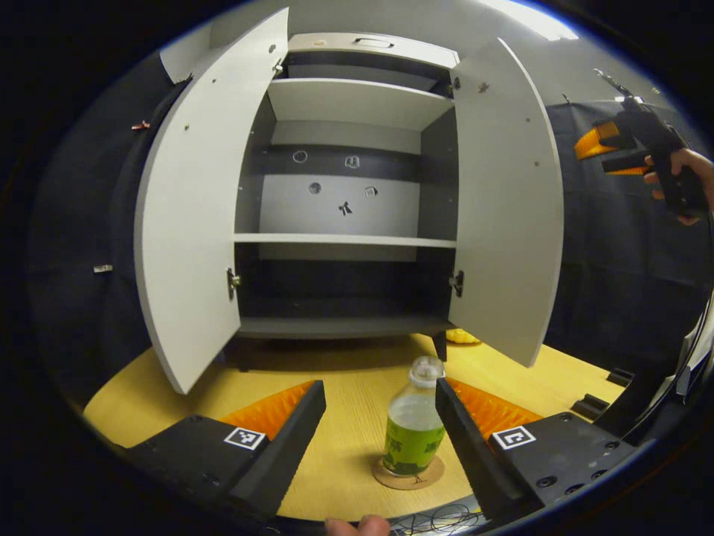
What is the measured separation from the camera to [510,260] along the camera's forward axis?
0.328m

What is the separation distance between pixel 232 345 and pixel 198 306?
0.358m

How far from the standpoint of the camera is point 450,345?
0.592 metres

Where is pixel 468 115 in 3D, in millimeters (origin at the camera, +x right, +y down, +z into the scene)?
(246, -411, 401)

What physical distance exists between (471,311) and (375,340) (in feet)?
1.035

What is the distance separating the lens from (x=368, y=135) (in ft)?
2.247

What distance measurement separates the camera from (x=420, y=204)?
2.366ft

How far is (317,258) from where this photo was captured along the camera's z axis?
2.230ft

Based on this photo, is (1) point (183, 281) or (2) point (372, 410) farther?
(2) point (372, 410)

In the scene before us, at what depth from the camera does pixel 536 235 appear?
27.1 centimetres

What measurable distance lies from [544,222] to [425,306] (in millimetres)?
414

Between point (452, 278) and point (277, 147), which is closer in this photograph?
point (452, 278)

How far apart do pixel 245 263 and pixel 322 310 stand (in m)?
0.220

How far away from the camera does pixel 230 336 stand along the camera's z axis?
14.56 inches

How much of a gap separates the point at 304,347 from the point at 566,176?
147.8 centimetres

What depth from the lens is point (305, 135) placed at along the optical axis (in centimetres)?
65.6

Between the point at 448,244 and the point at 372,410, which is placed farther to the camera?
the point at 448,244

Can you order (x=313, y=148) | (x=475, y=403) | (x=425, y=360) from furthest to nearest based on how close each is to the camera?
(x=313, y=148) → (x=425, y=360) → (x=475, y=403)

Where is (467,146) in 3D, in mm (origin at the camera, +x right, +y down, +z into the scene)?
(240, -314, 428)

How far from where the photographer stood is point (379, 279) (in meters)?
0.718

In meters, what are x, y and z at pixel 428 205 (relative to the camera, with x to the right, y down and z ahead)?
(0.209, -0.211, 0.659)

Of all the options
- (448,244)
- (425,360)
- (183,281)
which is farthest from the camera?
(448,244)

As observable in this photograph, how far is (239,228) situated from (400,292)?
0.506 meters
